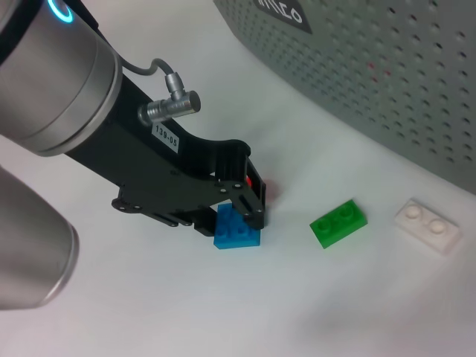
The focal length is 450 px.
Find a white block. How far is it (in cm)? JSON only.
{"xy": [413, 219], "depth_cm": 25.8}
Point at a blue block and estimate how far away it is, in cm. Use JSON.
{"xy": [233, 233], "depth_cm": 29.7}
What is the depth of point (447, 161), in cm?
23.8
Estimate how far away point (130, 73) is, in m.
0.459
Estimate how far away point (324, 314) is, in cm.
26.1
